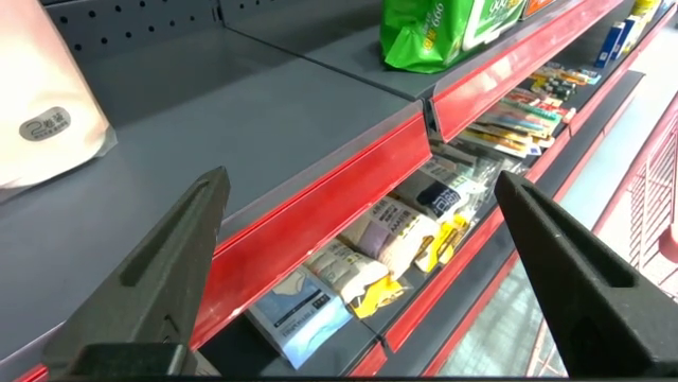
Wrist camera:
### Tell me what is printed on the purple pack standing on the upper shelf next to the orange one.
That upper-shelf pack is green, not purple.

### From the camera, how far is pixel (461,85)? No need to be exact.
307 millimeters

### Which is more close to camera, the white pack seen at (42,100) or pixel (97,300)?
pixel (97,300)

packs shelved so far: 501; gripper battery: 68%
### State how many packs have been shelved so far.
So far, 501 packs have been shelved.

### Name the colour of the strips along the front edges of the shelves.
Red

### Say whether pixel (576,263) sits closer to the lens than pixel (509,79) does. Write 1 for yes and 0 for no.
1

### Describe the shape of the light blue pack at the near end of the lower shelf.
Flat and rectangular

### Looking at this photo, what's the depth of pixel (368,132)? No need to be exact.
248 millimeters

